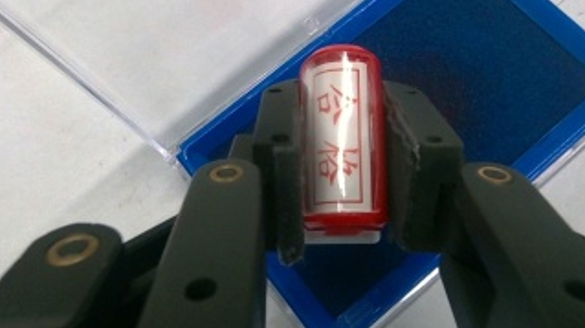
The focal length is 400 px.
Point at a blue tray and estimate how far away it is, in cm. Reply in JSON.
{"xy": [472, 39], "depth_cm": 13.7}
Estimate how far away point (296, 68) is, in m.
0.137
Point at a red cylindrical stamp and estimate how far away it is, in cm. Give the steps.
Pixel: (342, 103)
Endpoints: (339, 46), (347, 240)
Apparent size = sqrt((347 - 339)^2 + (240 - 46)^2) = 194 px
Physical size: about 5.0 cm
Depth = focal length * physical size / apparent size = 400 * 5.0 / 194 = 10.3 cm
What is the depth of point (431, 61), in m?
0.136
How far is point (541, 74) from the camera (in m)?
0.132
